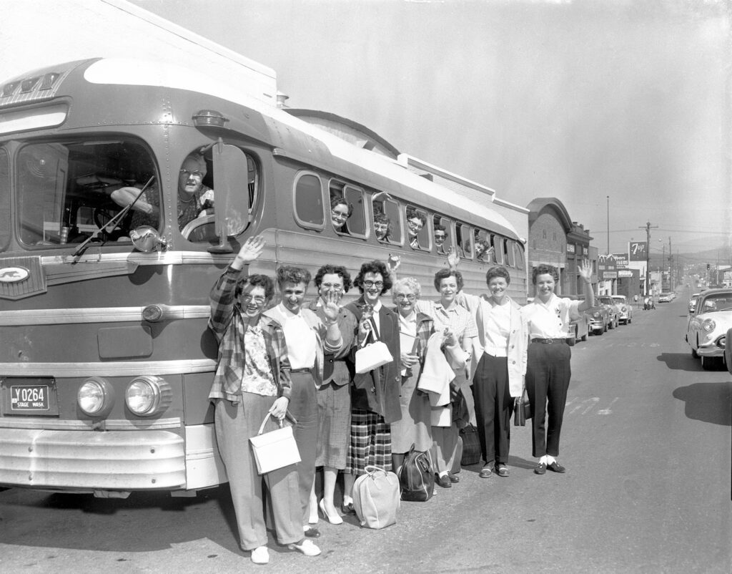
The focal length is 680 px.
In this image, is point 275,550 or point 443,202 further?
point 443,202

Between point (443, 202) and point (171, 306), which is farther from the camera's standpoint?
point (443, 202)

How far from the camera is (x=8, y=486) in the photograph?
4.55 metres

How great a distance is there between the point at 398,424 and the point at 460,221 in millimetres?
5614

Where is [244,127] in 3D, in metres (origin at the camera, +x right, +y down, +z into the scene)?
(-0.87, -1.14, 4.89)

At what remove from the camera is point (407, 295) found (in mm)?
5672

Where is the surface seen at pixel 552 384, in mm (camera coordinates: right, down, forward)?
(1722, 899, 6309)

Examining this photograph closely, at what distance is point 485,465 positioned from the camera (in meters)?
6.39

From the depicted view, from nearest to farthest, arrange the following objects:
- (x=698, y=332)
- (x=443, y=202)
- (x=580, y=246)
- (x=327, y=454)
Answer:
(x=327, y=454) → (x=443, y=202) → (x=698, y=332) → (x=580, y=246)

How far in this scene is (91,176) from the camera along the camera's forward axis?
15.0 feet

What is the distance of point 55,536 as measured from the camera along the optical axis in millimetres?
4941

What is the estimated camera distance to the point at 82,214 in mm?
4621

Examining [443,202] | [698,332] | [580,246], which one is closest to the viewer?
[443,202]

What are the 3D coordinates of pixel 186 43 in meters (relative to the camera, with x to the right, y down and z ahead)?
(-3.17, -4.29, 12.07)

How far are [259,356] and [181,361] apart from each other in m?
0.49

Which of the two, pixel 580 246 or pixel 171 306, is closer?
pixel 171 306

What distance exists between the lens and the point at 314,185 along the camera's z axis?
233 inches

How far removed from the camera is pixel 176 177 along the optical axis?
449 cm

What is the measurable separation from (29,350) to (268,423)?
165cm

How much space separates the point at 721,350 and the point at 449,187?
14667 millimetres

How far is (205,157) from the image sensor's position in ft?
15.3

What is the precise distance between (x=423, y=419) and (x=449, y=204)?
5.12 metres

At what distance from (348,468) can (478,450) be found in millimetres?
1903
